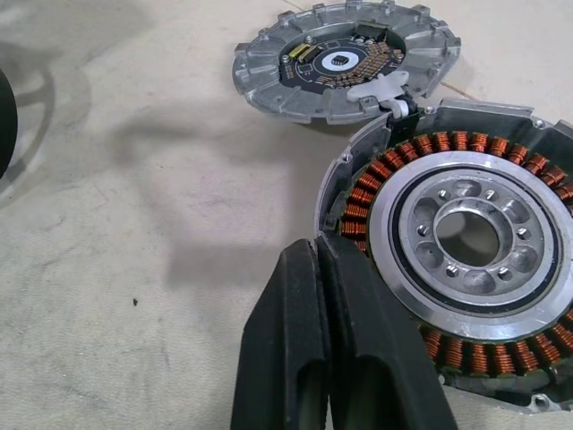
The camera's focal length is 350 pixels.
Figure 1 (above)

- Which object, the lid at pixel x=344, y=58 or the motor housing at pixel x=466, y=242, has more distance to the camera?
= lid
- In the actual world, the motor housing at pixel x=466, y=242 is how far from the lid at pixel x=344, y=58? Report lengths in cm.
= 9.5
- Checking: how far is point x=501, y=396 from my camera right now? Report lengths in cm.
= 9.1
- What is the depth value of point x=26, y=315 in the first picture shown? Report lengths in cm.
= 12.6
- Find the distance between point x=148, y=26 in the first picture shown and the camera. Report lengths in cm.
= 20.0
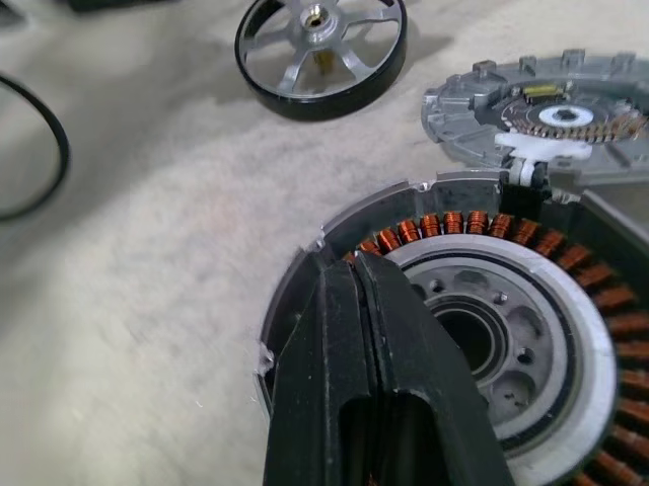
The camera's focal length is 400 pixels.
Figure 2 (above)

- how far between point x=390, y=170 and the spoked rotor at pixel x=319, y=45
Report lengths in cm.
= 7.3
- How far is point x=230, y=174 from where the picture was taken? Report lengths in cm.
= 18.1
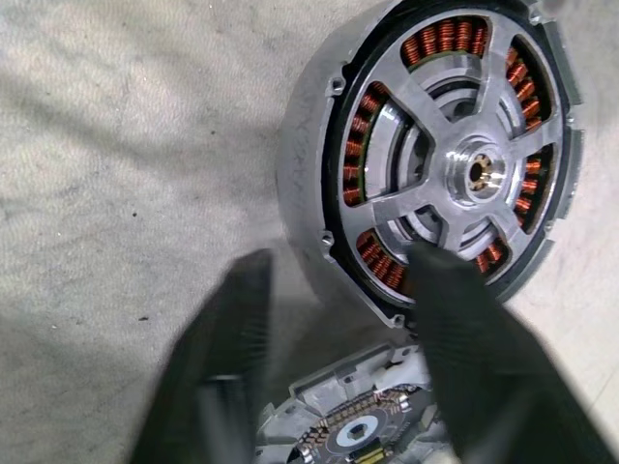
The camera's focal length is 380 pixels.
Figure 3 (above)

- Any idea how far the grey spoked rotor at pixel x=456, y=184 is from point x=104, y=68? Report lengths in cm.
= 9.1
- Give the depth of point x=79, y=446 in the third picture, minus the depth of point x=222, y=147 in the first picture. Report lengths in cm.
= -5.5
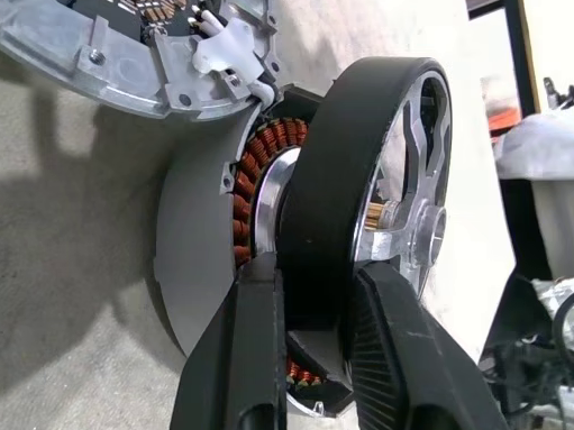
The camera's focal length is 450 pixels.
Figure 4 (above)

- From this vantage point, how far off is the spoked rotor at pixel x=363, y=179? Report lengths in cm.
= 8.8
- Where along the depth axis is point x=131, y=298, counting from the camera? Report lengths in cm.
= 12.6
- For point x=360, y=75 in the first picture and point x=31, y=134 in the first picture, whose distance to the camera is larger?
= point x=31, y=134 in the first picture
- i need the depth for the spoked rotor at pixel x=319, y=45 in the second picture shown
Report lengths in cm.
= 18.1
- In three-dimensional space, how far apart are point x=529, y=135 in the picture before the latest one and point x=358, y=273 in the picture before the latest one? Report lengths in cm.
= 6.9
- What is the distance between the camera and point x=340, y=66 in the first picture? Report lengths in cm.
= 15.1
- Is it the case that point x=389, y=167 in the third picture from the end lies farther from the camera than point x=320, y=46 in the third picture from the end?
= Nope
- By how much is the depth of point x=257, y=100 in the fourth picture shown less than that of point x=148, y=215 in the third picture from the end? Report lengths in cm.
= 4.5
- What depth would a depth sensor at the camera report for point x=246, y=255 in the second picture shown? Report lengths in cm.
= 15.0
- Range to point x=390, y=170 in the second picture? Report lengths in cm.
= 15.5
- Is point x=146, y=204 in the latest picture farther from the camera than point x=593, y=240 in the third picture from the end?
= Yep
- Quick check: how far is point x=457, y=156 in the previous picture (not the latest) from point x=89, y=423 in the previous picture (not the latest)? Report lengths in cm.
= 12.2
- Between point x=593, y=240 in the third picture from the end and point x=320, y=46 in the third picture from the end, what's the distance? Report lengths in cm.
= 13.9
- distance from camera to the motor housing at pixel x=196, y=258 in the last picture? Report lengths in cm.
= 12.3
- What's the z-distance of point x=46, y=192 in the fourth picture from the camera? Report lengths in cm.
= 10.8
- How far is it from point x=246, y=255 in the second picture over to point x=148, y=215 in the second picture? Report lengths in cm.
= 6.3
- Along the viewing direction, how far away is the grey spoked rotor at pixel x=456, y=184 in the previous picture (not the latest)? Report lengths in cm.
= 10.3
